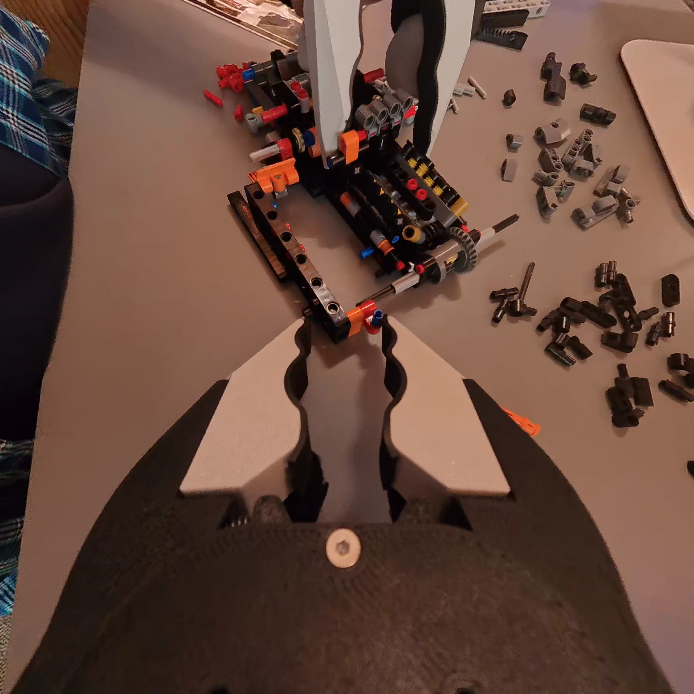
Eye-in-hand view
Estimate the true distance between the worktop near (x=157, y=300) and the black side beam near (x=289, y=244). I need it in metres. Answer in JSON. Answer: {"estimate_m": 0.082}
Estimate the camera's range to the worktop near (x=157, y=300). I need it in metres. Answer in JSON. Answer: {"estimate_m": 0.165}
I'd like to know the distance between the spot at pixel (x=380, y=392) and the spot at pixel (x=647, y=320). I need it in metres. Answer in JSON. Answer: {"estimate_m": 0.177}
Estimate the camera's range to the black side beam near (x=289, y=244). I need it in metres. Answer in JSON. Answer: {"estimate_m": 0.158}
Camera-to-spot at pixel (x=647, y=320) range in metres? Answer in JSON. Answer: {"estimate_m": 0.183}
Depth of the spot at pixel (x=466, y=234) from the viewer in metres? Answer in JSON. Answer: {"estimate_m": 0.159}
